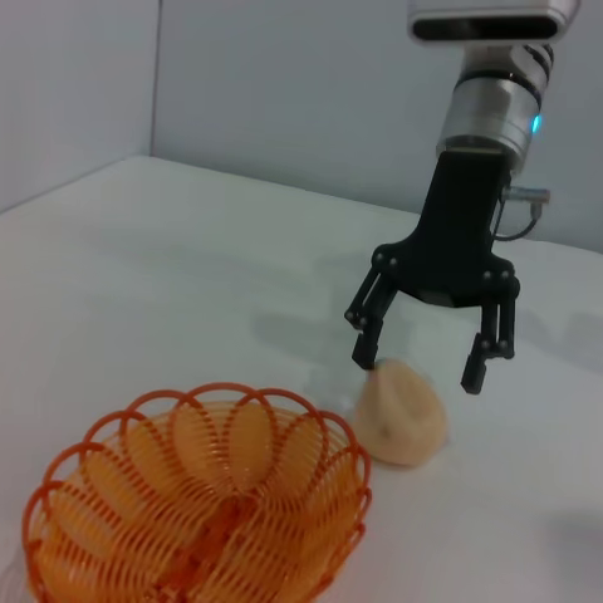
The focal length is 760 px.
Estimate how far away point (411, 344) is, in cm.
60.3
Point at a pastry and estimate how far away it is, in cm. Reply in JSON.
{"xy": [401, 412], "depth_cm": 45.1}
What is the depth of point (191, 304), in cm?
60.4
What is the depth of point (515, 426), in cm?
51.9
